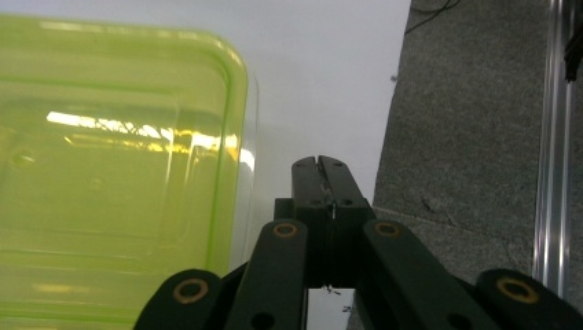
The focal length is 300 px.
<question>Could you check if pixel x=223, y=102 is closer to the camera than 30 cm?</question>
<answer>Yep.</answer>
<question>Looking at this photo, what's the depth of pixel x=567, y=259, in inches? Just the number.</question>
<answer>32.3</answer>
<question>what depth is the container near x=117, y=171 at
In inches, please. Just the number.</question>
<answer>6.2</answer>
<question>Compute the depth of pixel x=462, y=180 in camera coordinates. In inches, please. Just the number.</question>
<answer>33.7</answer>
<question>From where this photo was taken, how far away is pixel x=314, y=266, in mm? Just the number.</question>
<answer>77</answer>
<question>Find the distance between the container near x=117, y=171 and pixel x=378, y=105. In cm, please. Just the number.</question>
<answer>14.7</answer>
